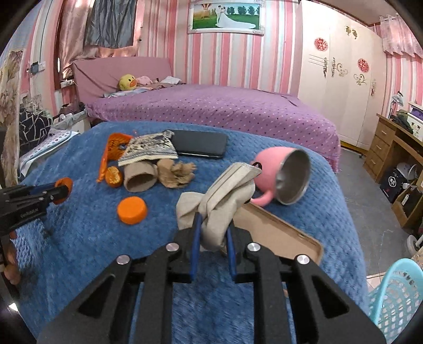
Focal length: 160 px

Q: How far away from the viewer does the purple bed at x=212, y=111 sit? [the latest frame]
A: 90.6 centimetres.
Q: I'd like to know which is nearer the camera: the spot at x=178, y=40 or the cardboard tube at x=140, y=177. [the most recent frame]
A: The cardboard tube at x=140, y=177.
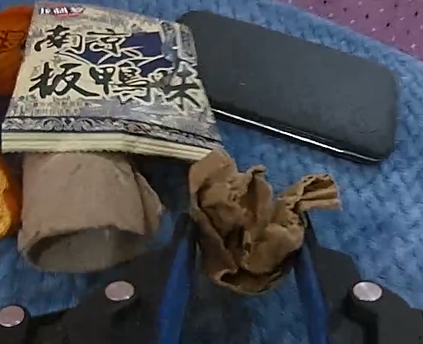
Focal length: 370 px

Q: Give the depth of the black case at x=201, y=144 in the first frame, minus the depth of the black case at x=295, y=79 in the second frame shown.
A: 11.4 centimetres.
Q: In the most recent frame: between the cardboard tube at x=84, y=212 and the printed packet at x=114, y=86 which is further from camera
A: The printed packet.
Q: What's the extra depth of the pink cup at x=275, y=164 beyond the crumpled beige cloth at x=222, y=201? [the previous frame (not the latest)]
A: 7.9 centimetres.
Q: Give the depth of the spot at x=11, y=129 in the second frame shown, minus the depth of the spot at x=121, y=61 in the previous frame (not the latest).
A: -137.6 centimetres.
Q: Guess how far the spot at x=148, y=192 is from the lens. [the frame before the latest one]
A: 22.8 centimetres.
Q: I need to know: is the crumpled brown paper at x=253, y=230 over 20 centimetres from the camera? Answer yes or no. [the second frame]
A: No.
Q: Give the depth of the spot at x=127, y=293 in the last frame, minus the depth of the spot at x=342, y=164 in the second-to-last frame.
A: -135.1 centimetres.
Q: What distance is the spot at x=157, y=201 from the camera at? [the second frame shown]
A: 13.9 centimetres.
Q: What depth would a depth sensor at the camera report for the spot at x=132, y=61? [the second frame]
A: 16.7 centimetres.
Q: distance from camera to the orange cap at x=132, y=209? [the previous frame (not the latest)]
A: 18.3 centimetres.
